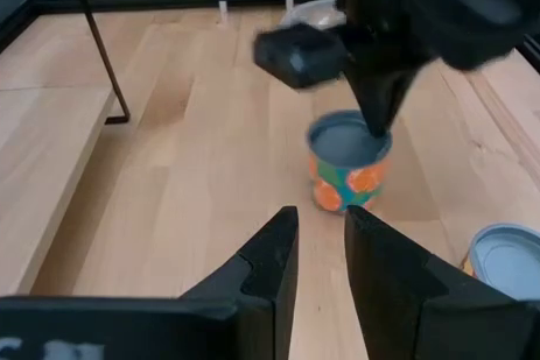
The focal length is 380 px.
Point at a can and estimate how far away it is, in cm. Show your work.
Pixel: (349, 152)
Edge pixels: (309, 164), (385, 158)
Size in pixels = √((385 - 309)² + (164 - 158)²) = 76 px
Actual size ≈ 5.7 cm
Depth = focal length × actual size / size in pixels = 380 × 5.7 / 76 = 28.5 cm
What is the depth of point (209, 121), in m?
0.41
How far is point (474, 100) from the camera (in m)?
0.42
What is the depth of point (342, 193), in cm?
29.1
